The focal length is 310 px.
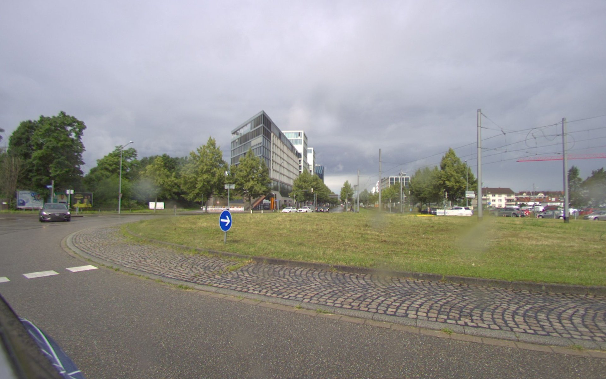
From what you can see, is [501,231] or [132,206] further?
[132,206]

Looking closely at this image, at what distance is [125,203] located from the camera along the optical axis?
200 ft

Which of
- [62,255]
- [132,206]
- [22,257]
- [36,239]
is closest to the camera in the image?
[22,257]

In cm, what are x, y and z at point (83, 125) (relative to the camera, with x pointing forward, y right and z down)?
(5254, -3591, -1017)

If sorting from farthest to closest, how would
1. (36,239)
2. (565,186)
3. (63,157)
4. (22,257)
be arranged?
(63,157) > (565,186) > (36,239) > (22,257)

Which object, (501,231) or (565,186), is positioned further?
(565,186)

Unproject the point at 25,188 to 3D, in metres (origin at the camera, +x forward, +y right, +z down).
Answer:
(47.57, -41.26, 0.03)

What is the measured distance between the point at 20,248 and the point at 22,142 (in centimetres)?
5370

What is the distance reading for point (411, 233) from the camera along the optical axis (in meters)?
11.5

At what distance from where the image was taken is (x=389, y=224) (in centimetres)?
1603

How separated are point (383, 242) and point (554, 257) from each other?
3.97m

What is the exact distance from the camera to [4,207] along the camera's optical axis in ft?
148

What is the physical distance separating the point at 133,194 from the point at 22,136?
24.5 metres

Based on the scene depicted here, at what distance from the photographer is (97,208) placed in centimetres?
5804

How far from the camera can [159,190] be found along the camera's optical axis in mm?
49418

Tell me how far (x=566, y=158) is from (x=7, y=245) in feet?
119

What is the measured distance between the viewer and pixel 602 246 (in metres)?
9.15

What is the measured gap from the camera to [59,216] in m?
23.8

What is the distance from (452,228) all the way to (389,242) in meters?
6.31

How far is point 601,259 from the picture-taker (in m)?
7.11

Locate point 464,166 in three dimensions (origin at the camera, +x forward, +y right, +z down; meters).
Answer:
(70.03, 36.91, -4.76)

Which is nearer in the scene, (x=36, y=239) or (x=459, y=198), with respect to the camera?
(x=36, y=239)

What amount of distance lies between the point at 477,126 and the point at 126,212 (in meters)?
53.5
